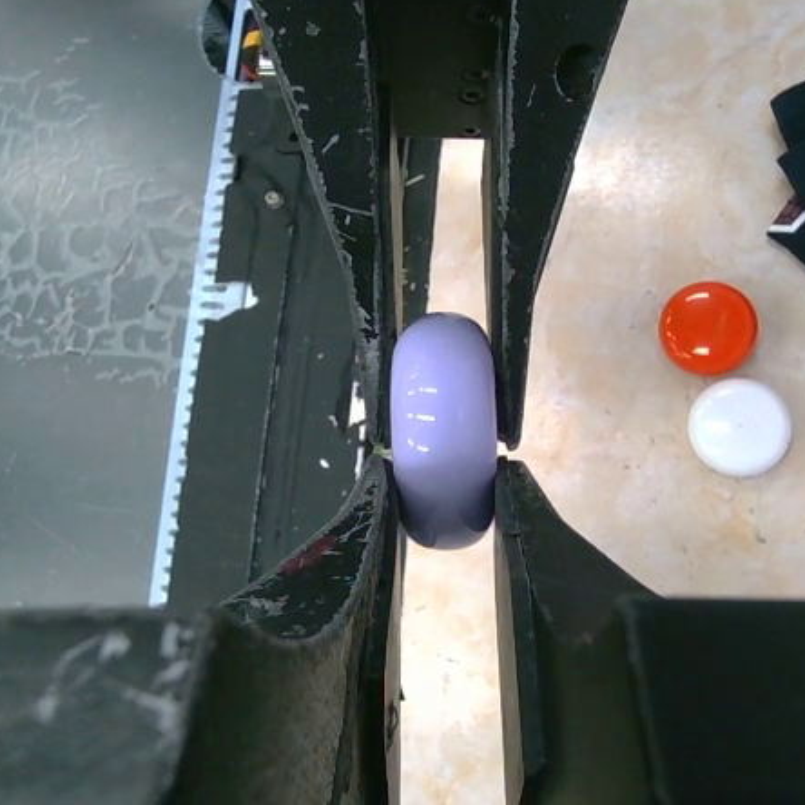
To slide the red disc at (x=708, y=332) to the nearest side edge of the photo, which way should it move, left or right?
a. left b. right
b. right
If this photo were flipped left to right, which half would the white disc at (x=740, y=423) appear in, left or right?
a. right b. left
b. left
